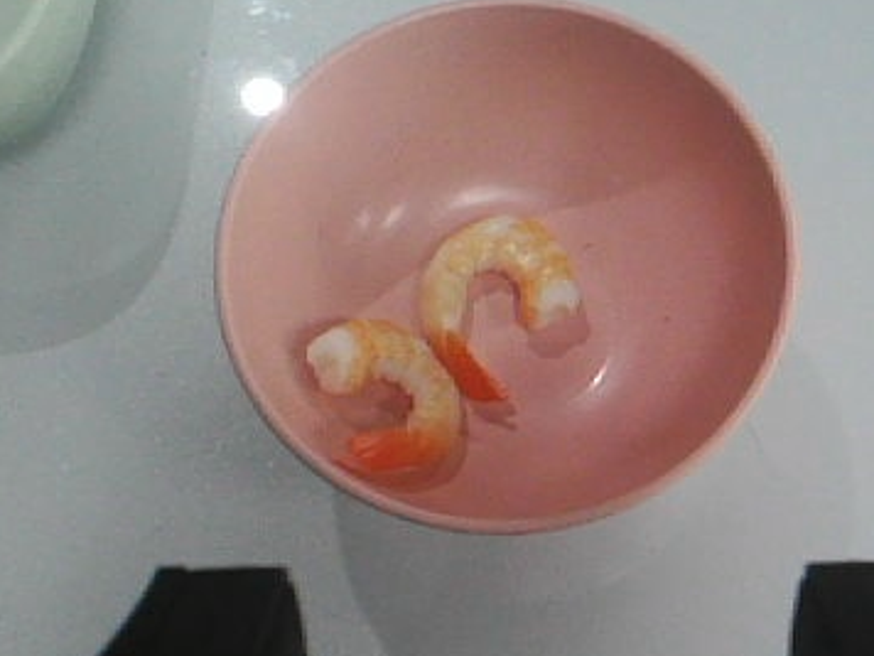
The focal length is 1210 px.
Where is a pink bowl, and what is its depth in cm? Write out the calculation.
Position in the image: (536, 106)
Opposite edges: (308, 463), (702, 69)
Apparent span = √((702 - 308)² + (463 - 69)²) = 557 px
Actual span ≈ 13.6 cm
Depth = focal length × actual span / apparent span = 1210 × 13.6 / 557 = 29.5 cm
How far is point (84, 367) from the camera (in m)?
0.340
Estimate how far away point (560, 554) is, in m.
0.320
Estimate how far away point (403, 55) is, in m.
0.309
